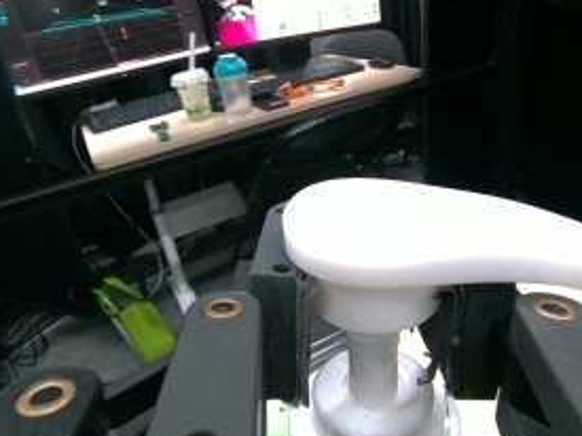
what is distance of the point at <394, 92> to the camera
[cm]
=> 120.0 cm
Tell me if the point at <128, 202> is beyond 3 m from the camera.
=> Nope
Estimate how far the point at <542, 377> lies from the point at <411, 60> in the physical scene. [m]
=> 2.302 m
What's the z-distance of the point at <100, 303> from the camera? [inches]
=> 55.2 in
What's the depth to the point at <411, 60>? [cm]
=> 215.7 cm
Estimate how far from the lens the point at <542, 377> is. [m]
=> 0.061 m
